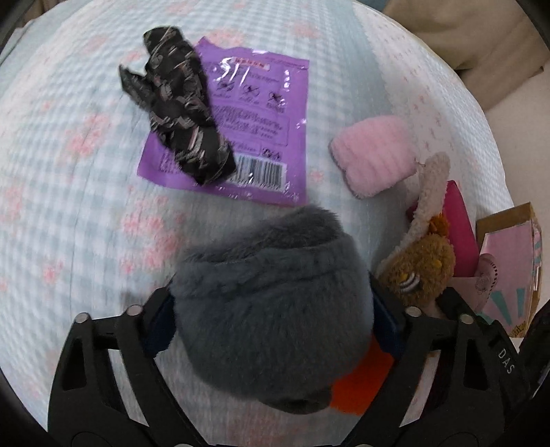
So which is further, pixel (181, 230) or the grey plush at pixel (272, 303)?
pixel (181, 230)
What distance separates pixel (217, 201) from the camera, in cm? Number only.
11.9
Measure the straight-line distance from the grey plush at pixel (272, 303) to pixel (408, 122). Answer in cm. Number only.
25.5
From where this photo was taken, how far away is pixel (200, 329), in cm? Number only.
7.0
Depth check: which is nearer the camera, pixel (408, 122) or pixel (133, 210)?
pixel (133, 210)
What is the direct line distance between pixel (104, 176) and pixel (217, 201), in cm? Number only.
7.9
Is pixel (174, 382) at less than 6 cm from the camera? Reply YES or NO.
NO
